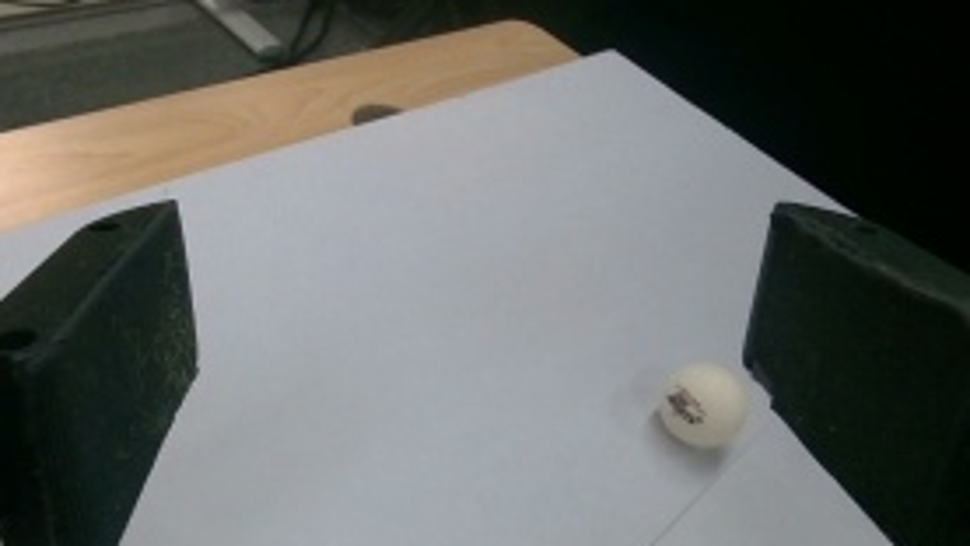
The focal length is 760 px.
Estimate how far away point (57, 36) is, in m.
1.74
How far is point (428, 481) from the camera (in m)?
0.32
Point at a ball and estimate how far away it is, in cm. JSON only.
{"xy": [702, 407], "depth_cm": 34.8}
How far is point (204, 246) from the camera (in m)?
0.39
